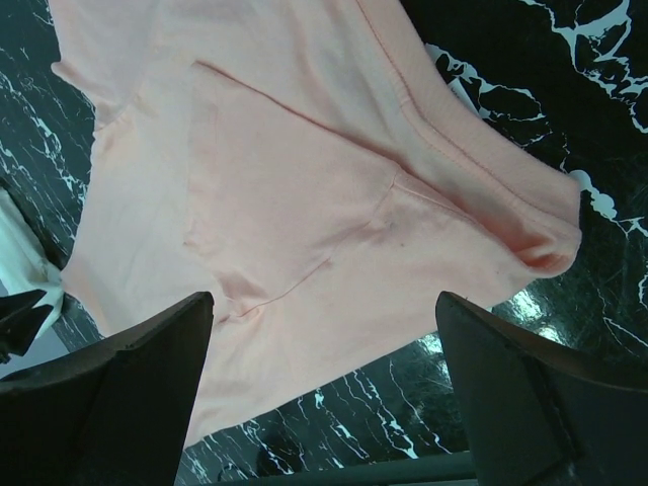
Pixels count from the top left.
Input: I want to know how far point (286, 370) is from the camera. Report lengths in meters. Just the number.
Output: 0.382
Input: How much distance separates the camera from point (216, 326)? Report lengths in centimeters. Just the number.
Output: 42.5
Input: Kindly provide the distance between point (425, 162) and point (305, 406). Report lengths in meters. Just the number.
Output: 0.284
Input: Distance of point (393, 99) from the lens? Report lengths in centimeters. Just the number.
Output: 21.5
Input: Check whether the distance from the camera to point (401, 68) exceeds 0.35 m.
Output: nope
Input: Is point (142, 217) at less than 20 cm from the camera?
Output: nope
